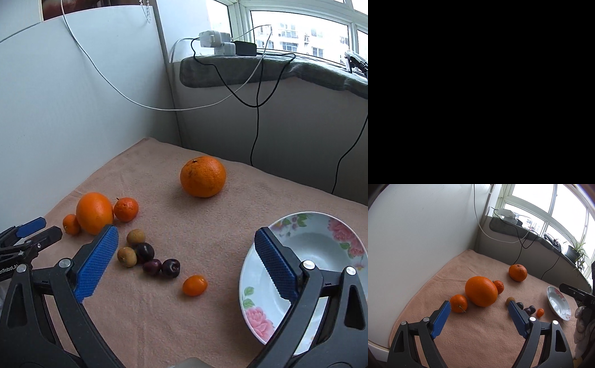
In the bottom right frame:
- I'd like the distance from the camera to the big orange at (481, 291).
- about 0.172 meters
- depth from camera for the small mandarin at (459, 303)
- about 0.157 meters
- Does the big orange at (481, 291) measure less than 0.1 meters from side to side?
- yes
